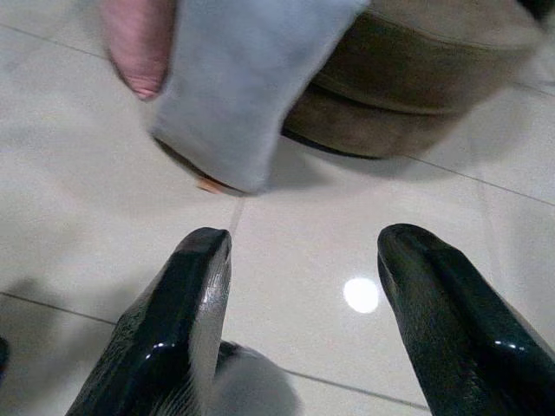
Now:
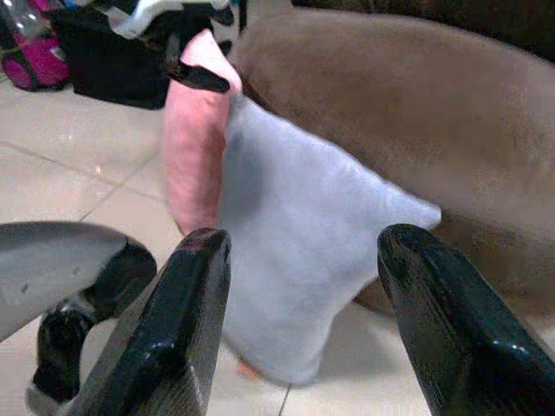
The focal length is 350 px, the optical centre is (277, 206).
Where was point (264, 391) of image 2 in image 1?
[222, 198]
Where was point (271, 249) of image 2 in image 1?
[234, 44]
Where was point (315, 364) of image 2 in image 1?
[265, 170]
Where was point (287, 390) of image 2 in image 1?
[241, 198]
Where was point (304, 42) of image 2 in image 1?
out of view
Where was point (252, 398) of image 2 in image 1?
[215, 204]
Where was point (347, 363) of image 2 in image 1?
[289, 178]
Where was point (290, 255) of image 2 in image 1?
[250, 46]
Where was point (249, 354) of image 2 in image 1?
[211, 163]
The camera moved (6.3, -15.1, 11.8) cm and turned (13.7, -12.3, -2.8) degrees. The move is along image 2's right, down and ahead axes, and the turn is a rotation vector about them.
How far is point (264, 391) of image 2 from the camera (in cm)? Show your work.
In image 1: (222, 198)
Lens distortion: small
With the camera's turn undone = (222, 198) rotated by (-13.7, 12.3, 2.8) degrees = (296, 282)
Parallax in y = 282 - 391 = -109 px
Pixels from centre = 282 - 206 = 76 px
Depth = (focal length · move down - pixels from centre · move ahead) / parallax = (350 · (-15.1) - 76 · 11.8) / (-109) = (-5285 - 896.8) / (-109) = -6181.8 / (-109) = 56.7 cm
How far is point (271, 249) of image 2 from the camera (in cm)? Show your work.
In image 1: (234, 44)
Lens distortion: small
With the camera's turn undone = (234, 44) rotated by (-13.7, 12.3, 2.8) degrees = (316, 137)
Parallax in y = 137 - 249 = -112 px
Pixels from centre = 137 - 206 = -69 px
Depth = (focal length · move down - pixels from centre · move ahead) / parallax = (350 · (-15.1) - (-69) · 11.8) / (-112) = (-5285 - (-814.2)) / (-112) = -4470.8 / (-112) = 39.9 cm
